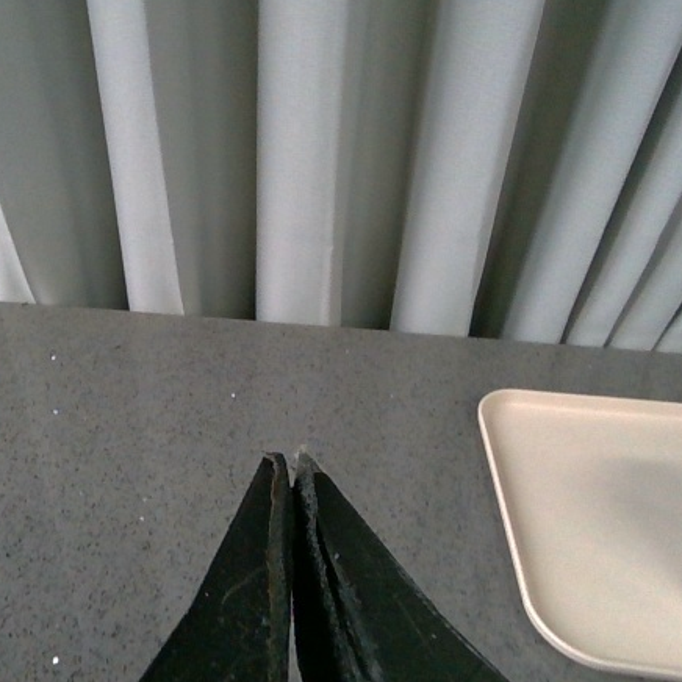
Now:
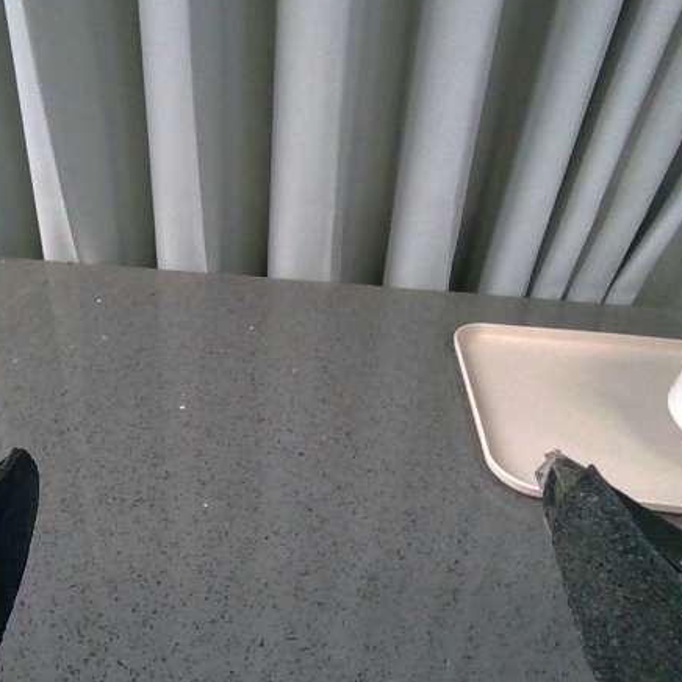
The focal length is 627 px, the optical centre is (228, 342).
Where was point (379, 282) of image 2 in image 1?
[386, 325]
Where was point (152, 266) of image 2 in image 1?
[121, 307]
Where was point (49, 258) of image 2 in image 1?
[1, 299]
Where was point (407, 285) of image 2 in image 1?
[420, 330]
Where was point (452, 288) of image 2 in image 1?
[474, 333]
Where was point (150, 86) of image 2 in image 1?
[105, 103]
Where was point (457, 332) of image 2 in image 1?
[482, 403]
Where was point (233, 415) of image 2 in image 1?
[204, 530]
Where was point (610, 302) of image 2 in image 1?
[664, 350]
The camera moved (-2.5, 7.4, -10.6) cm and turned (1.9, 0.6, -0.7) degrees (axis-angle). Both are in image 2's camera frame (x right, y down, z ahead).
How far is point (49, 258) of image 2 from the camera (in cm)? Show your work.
Same point in image 1: (1, 299)
Lens distortion: small
Corrected for the turn = (1, 299) rotated by (-1.9, -0.6, 0.7) degrees = (-6, 317)
Parallax in y = 317 - 258 = 59 px
Pixels from centre = 317 - 342 = -25 px
Depth = (focal length * move down - pixels from centre * move ahead) / parallax = (627 * 7.4 - (-25) * (-10.6)) / 59 = (4639.8 - 265) / 59 = 4374.8 / 59 = 74.1 cm
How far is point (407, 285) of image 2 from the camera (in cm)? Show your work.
Same point in image 1: (420, 330)
Lens distortion: small
Corrected for the turn = (420, 330) rotated by (-1.9, -0.6, 0.7) degrees = (413, 353)
Parallax in y = 353 - 285 = 68 px
Pixels from centre = 353 - 342 = 11 px
Depth = (focal length * move down - pixels from centre * move ahead) / parallax = (627 * 7.4 - 11 * (-10.6)) / 68 = (4639.8 - (-116.6)) / 68 = 4756.4 / 68 = 69.9 cm
